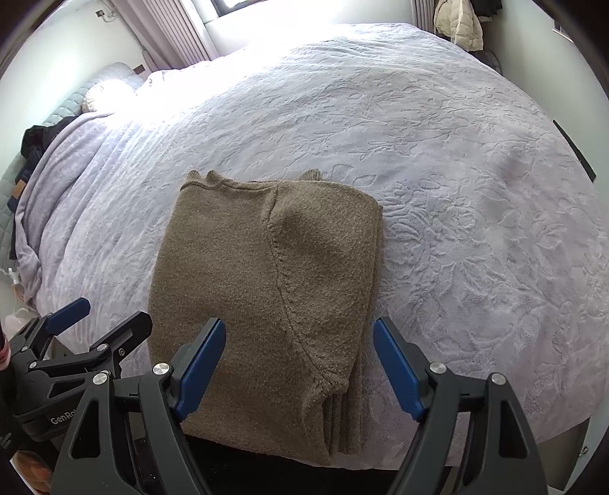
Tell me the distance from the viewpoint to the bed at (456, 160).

217 mm

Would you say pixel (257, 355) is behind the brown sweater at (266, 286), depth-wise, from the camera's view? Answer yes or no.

no

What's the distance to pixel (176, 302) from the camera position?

171 mm

